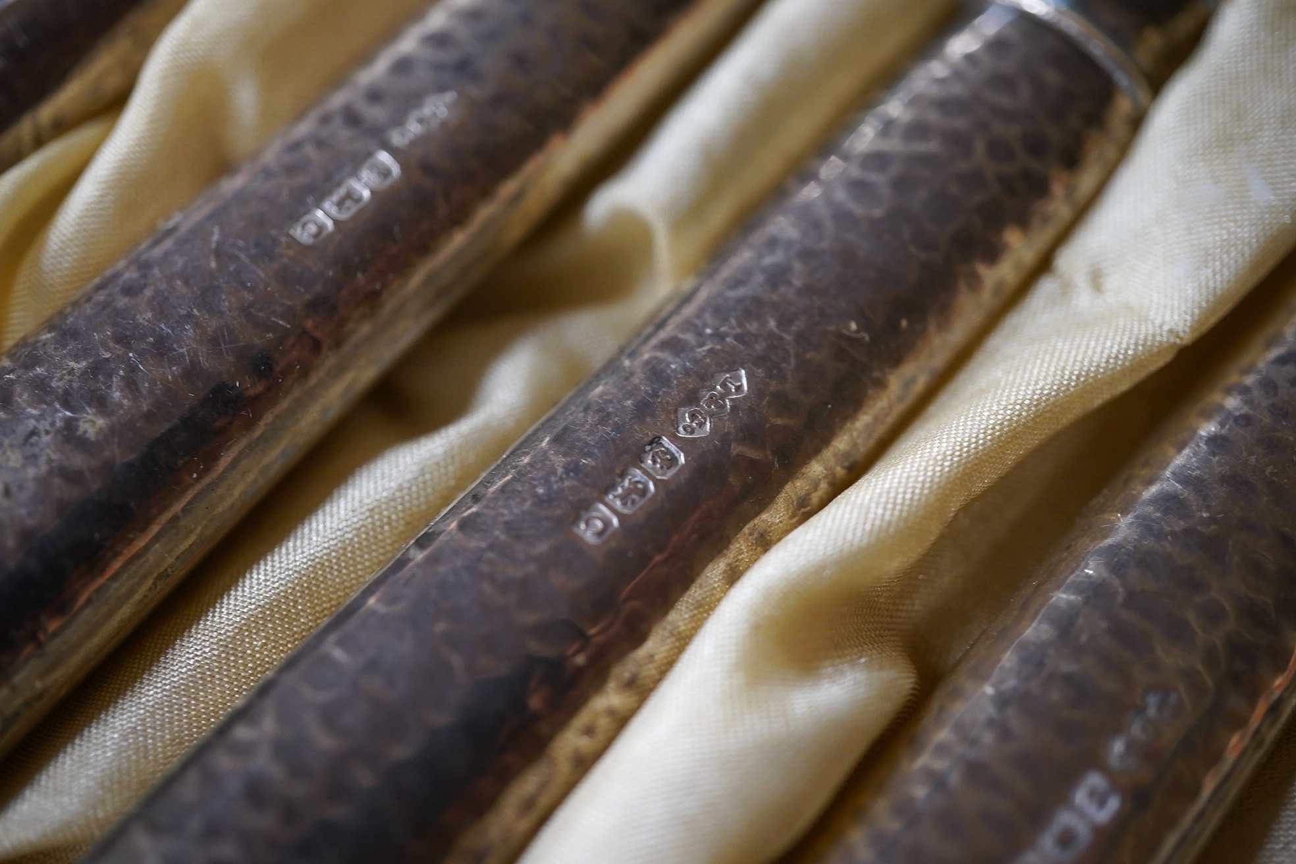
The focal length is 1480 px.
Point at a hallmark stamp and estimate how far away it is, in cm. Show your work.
Pixel: (660, 459)
Opposite edges: (582, 539), (744, 371)
Size in the image = sqrt((744 - 582)**2 + (539 - 371)**2) = 233 px
Real size ~ 1.1 cm
Distance = focal length * real size / size in the image = 1480 * 1.1 / 233 = 7.0 cm
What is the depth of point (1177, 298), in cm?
7.8
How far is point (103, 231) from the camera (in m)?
0.085
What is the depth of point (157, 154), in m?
0.086
